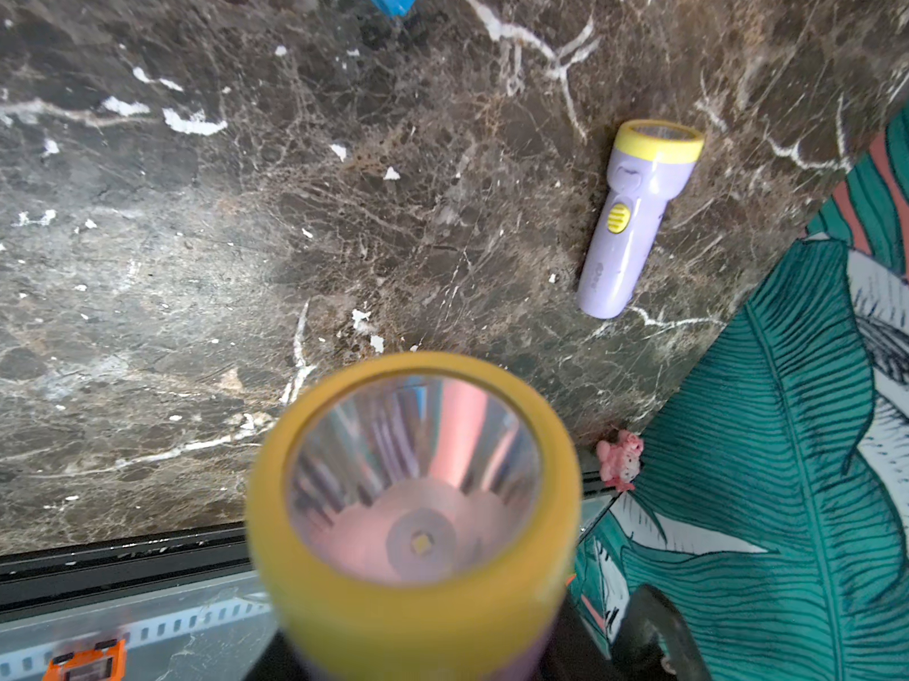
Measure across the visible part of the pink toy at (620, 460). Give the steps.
Real span ≈ 5.1 cm
Edges: (598, 457), (639, 463)
Span in the image = √((639 − 598)² + (463 − 457)²) = 41 px
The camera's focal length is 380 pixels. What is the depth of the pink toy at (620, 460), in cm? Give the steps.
Distance from the camera = focal length × real span / span in the image = 380 × 5.1 / 41 = 47.3 cm
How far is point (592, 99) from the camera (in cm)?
22.0
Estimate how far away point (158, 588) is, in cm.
28.4
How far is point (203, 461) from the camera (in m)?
0.242
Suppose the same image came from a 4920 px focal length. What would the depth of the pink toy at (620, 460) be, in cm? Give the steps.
Distance from the camera = focal length × real span / span in the image = 4920 × 5.1 / 41 = 612.0 cm
